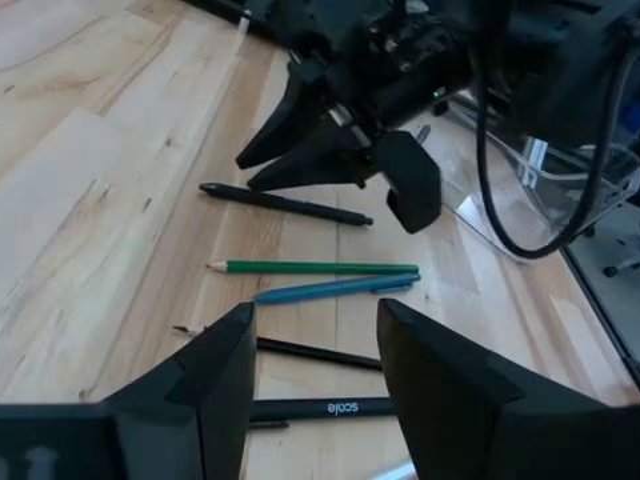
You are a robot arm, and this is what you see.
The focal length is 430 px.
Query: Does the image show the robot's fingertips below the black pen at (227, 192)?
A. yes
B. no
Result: A.
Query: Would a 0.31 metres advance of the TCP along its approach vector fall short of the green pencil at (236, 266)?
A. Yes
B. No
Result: B.
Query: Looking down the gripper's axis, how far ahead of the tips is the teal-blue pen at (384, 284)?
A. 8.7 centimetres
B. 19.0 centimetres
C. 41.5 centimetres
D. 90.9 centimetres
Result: B.
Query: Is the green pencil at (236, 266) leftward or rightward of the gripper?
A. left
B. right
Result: A.
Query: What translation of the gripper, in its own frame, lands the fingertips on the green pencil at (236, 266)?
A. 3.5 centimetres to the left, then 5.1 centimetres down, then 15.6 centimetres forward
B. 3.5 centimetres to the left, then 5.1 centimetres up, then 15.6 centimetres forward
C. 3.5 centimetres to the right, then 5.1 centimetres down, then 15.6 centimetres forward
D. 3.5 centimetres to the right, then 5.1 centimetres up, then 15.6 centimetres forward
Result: A.
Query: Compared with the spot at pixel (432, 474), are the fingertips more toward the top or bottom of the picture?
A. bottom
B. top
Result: B.
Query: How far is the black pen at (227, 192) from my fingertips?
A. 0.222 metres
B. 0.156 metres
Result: A.
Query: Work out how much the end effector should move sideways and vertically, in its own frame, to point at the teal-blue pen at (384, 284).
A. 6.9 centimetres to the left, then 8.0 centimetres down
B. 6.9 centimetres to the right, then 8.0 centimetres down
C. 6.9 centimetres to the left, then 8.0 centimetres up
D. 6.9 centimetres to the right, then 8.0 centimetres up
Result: B.
